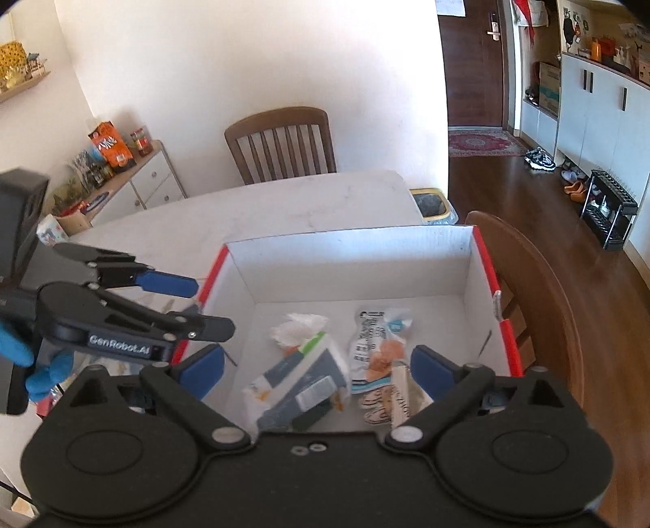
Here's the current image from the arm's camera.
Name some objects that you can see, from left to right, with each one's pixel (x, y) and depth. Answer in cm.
orange snack bag: [108, 141], 98.8 cm
white cabinet: [125, 202], 99.8 cm
glass jar: [144, 148], 115.6 cm
white cabinet: [145, 182], 111.8 cm
white cabinet: [169, 191], 129.2 cm
brown wooden chair: [282, 142], 117.9 cm
crumpled white plastic bag: [290, 335], 34.0 cm
white snack bag: [380, 340], 30.8 cm
trash can: [435, 209], 125.1 cm
white cardboard box: [445, 275], 32.0 cm
red rug: [469, 143], 223.2 cm
brown wooden chair: [539, 310], 29.6 cm
white cabinet: [541, 128], 180.4 cm

